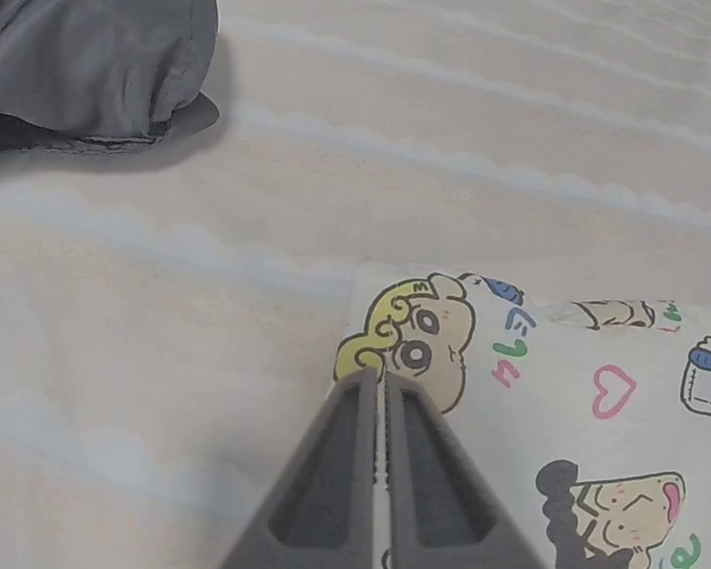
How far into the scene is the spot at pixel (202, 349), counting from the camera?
14.8 centimetres.
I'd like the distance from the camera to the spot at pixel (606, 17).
33.7 centimetres.
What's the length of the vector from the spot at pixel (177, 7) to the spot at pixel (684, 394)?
25.4 centimetres.
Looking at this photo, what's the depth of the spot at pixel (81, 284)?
14.8 centimetres.
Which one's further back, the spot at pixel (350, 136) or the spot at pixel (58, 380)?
The spot at pixel (350, 136).
